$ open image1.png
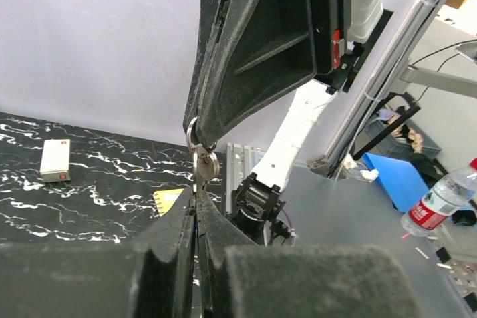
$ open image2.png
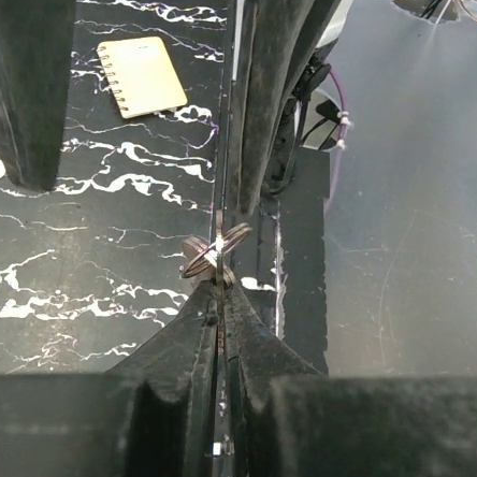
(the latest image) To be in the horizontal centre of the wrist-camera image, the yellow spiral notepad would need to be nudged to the right.
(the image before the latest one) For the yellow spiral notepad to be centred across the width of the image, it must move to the right.
